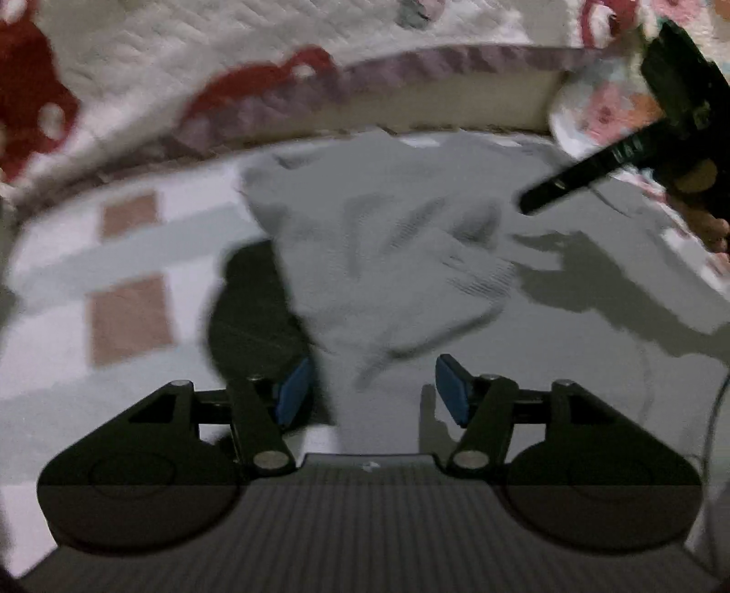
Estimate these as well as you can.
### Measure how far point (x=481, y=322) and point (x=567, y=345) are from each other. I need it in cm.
Around 7.5cm

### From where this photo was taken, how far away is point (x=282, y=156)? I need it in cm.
Around 33.1cm

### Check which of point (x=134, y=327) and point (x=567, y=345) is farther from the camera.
Point (x=567, y=345)

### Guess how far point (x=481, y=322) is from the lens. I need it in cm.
Around 22.8cm

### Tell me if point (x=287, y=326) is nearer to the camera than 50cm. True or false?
True

